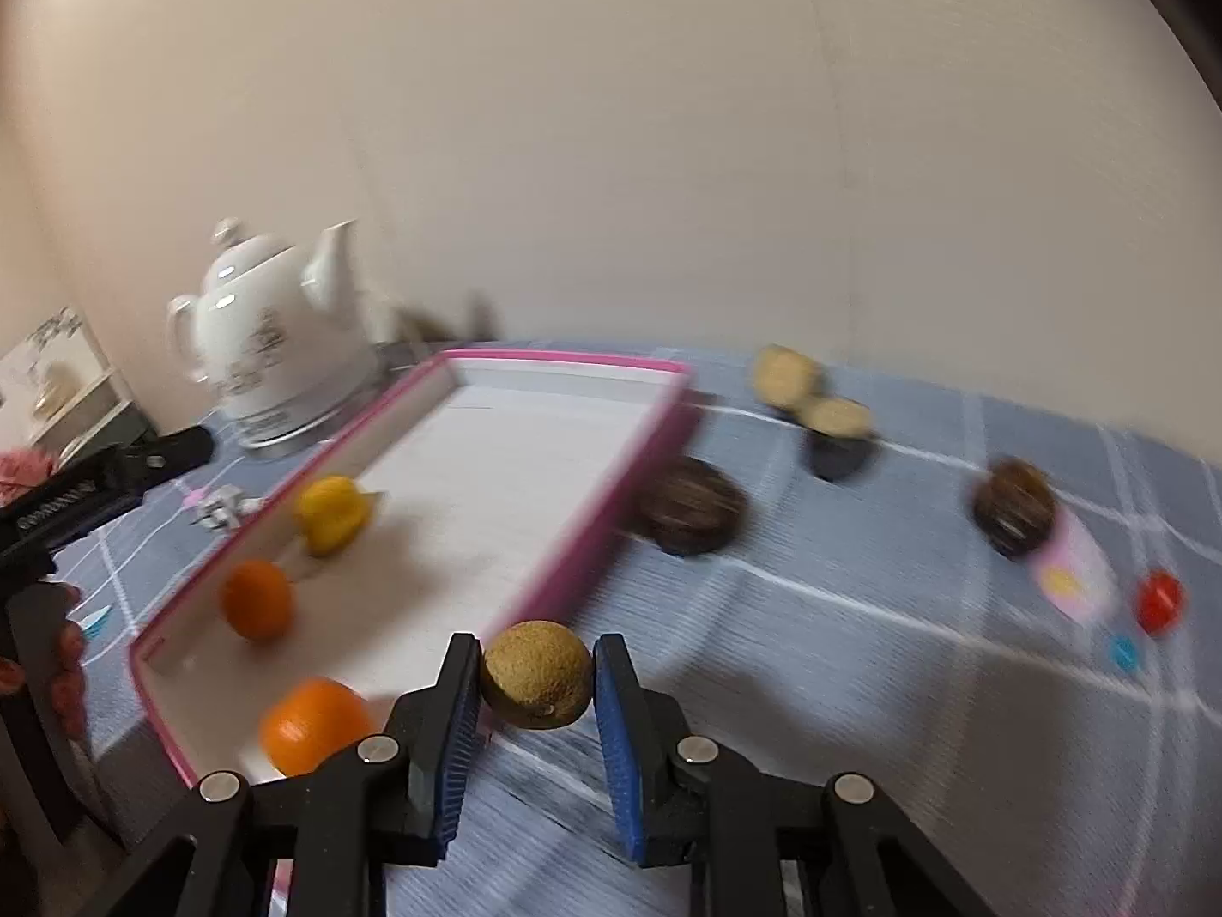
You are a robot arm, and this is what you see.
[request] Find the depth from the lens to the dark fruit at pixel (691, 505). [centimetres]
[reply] ~20.5 centimetres
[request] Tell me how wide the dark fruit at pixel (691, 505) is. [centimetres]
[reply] ~4.4 centimetres
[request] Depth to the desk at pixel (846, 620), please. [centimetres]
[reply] ~16.8 centimetres
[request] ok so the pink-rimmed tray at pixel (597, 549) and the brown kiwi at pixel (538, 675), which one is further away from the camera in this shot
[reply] the pink-rimmed tray
